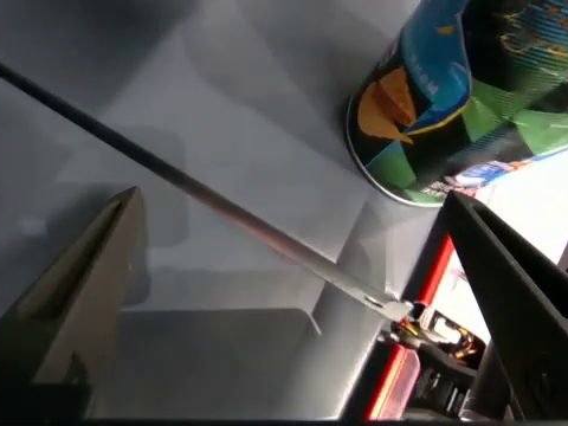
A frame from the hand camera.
Compare pixel 307,251 with pixel 544,149: which one is closer to the camera?

pixel 544,149

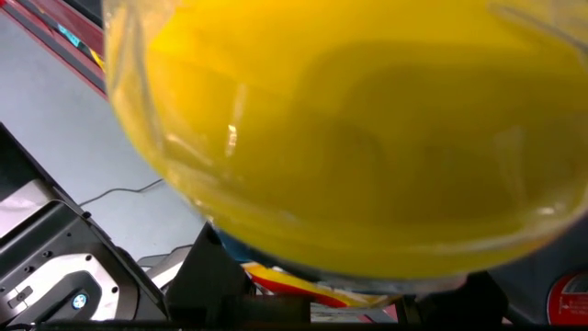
Compare pixel 85,205 with pixel 540,310: which one is closer to the camera?

pixel 540,310

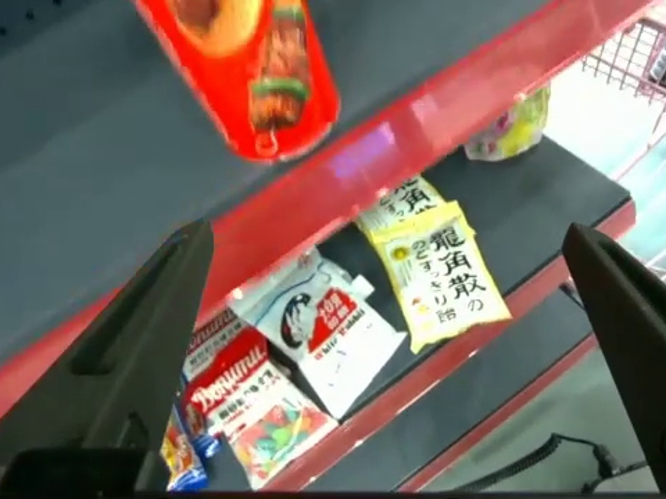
Compare pixel 7,334 with pixel 559,161: which one is closer to the camera?

pixel 7,334

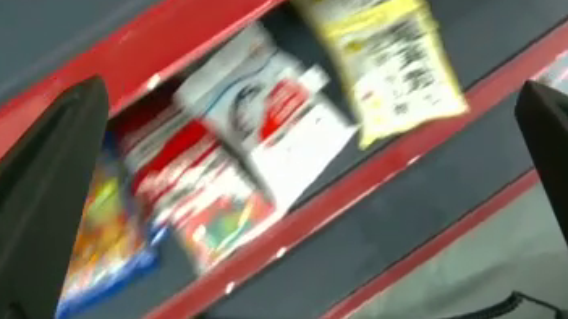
Compare pixel 402,199 with pixel 277,104: which one is closer to the camera?

pixel 277,104

